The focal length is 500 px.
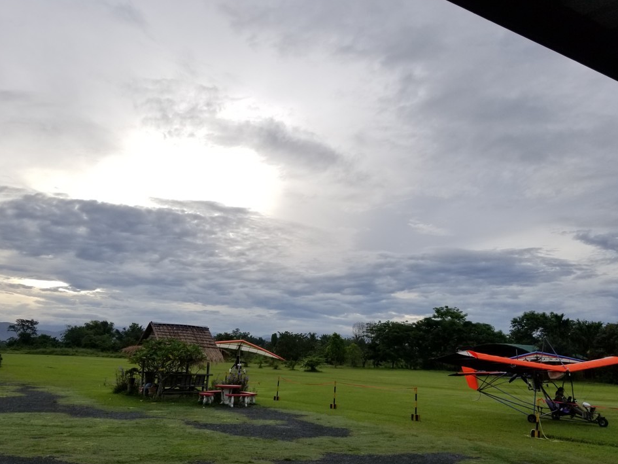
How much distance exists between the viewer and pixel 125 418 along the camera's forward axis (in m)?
12.1

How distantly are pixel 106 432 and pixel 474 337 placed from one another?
55577 mm

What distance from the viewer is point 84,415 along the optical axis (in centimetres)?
1220

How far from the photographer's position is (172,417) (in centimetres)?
1280

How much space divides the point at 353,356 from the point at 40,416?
50239mm

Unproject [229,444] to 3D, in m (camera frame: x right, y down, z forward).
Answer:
(-1.47, 3.94, 9.24)

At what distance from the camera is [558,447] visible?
10198 millimetres

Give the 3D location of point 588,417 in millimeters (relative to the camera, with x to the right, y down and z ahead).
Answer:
(7727, 5142, 13744)

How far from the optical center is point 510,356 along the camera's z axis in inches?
721

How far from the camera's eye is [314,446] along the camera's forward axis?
9.31 m

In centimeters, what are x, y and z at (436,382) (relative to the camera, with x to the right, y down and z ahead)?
(860, 1014, 3354)

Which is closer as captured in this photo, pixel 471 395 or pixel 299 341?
pixel 471 395

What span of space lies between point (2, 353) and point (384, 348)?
1722 inches

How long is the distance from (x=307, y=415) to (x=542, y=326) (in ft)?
204

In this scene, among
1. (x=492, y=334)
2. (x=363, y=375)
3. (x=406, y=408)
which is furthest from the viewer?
(x=492, y=334)

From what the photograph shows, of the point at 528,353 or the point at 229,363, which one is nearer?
the point at 528,353

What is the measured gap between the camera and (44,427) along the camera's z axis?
10220 millimetres

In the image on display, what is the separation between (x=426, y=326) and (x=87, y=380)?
4693 centimetres

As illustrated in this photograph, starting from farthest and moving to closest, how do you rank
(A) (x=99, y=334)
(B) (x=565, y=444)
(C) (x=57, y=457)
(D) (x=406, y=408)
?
(A) (x=99, y=334) > (D) (x=406, y=408) > (B) (x=565, y=444) > (C) (x=57, y=457)

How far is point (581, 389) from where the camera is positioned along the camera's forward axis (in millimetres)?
31863

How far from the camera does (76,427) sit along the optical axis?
10311 millimetres

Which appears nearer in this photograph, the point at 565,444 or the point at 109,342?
the point at 565,444

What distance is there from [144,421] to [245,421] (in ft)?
8.02
